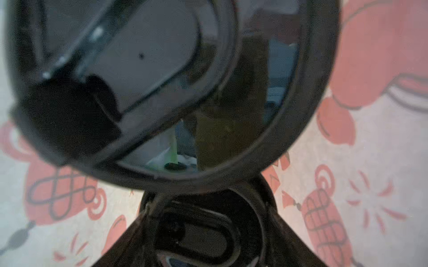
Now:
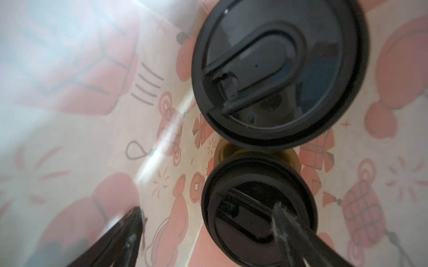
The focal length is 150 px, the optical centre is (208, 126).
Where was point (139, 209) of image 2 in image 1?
moved
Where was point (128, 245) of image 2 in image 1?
on the gripper
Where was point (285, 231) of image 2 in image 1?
on the gripper
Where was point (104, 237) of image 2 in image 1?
on the gripper
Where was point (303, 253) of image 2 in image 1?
on the gripper
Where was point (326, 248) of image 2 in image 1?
on the gripper
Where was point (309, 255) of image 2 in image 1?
on the gripper
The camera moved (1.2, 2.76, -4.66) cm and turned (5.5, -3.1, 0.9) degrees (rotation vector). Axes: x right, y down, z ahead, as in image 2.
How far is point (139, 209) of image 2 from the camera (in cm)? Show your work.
In image 1: it moved, so can't triangulate
Estimated depth ≈ 9.2 cm
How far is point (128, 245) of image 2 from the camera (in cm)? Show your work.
In image 1: it moves with the camera, so can't triangulate
Estimated depth ≈ 8.1 cm
